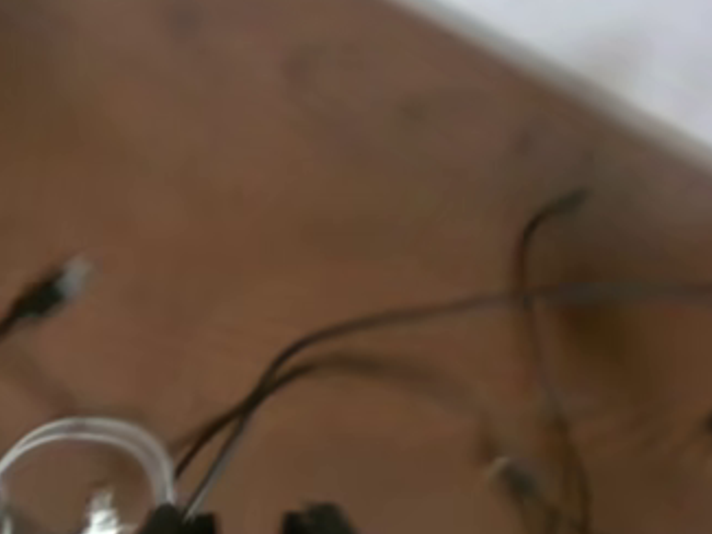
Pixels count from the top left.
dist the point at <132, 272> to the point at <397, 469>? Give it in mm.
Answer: 229 mm.
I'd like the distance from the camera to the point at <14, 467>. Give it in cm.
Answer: 33 cm.
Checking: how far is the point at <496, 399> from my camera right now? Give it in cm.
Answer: 57 cm.
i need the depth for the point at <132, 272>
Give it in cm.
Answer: 39 cm.
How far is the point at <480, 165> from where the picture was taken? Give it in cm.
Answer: 61 cm.
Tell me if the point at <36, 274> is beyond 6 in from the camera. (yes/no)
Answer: Yes.
